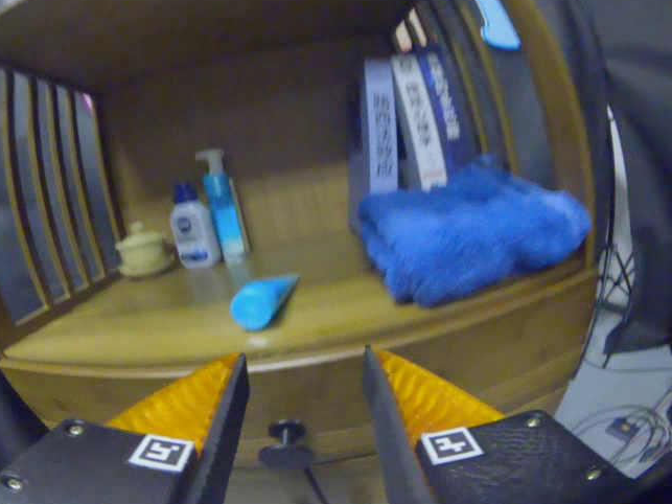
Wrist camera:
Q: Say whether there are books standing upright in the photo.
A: Yes
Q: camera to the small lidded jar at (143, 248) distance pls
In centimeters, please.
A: 42.6
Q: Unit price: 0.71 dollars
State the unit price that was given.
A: The unit price is 0.71 dollars.
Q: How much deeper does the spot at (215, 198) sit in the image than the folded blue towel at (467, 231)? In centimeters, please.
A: 22.7
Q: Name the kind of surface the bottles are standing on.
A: A wooden shelf
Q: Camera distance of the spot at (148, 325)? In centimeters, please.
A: 27.0
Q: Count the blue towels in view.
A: One
